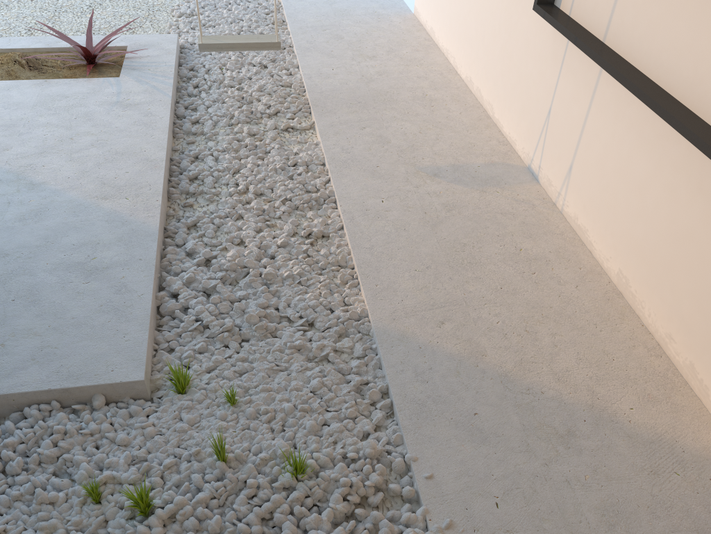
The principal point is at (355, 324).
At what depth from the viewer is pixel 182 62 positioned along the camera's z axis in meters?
4.28

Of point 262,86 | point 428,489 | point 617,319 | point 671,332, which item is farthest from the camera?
point 262,86

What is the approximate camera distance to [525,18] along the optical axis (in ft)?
10.5

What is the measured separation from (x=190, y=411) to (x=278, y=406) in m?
0.29

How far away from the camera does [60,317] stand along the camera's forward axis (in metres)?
2.26

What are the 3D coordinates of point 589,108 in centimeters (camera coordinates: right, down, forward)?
(103, -95, 270)

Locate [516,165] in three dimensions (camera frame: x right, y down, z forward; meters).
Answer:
(0.88, -0.87, 3.34)

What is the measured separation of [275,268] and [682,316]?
161cm

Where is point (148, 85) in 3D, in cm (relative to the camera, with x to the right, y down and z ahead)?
(-128, -148, 378)

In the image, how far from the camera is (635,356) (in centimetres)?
232

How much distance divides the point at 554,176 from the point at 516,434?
158 centimetres

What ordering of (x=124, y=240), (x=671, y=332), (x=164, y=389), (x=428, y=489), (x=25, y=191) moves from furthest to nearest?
(x=25, y=191) > (x=124, y=240) > (x=671, y=332) > (x=164, y=389) > (x=428, y=489)

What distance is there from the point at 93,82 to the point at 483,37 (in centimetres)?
242

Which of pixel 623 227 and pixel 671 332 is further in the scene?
pixel 623 227

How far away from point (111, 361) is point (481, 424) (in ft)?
4.21

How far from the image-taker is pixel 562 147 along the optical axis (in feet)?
9.70

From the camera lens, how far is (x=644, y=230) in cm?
239

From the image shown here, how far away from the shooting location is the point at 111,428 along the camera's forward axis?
6.56 feet

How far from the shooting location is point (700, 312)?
213 centimetres

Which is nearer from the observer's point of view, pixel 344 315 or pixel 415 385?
pixel 415 385

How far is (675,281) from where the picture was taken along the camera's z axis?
2.24 metres

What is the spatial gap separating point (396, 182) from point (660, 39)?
135 centimetres
